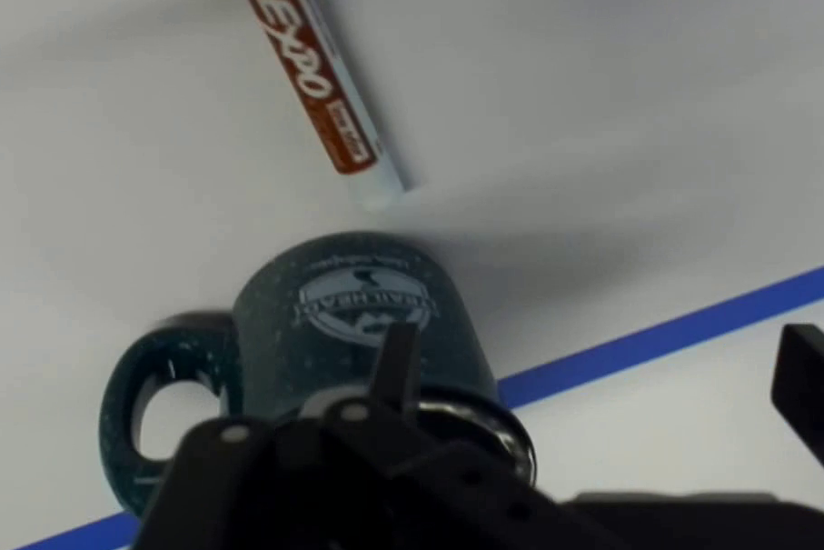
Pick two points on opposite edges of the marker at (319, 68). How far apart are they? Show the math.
Physical size ~ 1.7 cm
Opposite edges: (292, 81), (341, 58)
Apparent size = sqrt((341 - 292)**2 + (81 - 58)**2) = 54 px
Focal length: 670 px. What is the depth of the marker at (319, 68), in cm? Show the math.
Distance = focal length * physical size / apparent size = 670 * 1.7 / 54 = 21.1 cm
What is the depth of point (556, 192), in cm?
26.9
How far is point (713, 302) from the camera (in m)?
0.33
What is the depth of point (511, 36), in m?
0.23
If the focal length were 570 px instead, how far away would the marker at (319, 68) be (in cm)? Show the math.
Distance = focal length * physical size / apparent size = 570 * 1.7 / 54 = 17.9 cm
